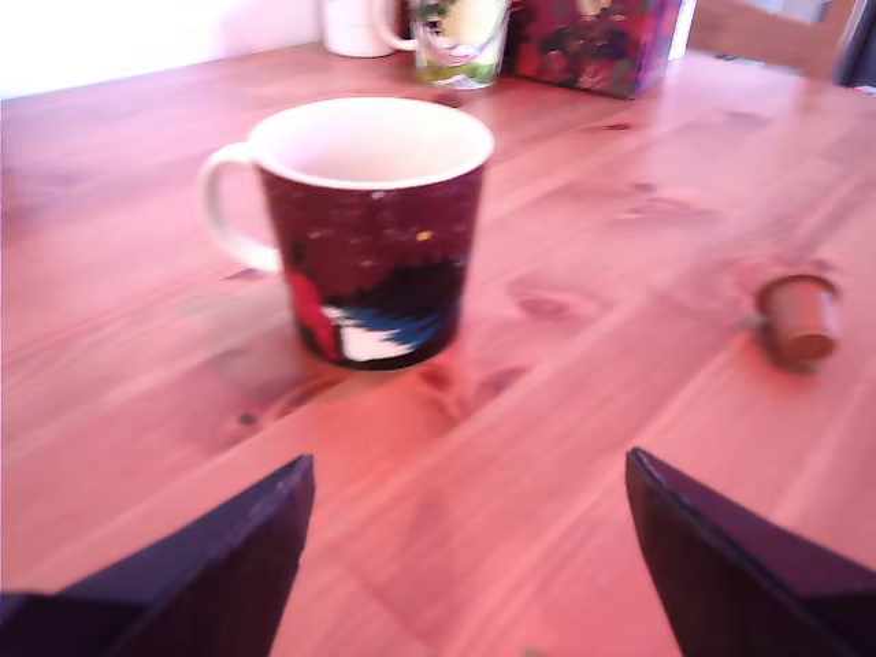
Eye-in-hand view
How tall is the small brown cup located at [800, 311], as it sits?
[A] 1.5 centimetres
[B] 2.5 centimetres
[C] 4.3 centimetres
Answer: [B] 2.5 centimetres
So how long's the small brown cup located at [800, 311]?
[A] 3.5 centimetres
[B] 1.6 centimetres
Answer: [A] 3.5 centimetres
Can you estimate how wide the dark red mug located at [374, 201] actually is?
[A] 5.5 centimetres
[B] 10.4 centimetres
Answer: [B] 10.4 centimetres
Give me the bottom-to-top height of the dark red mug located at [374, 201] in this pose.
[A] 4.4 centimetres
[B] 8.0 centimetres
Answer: [B] 8.0 centimetres
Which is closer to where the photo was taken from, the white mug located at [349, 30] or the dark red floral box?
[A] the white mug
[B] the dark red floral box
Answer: [B] the dark red floral box
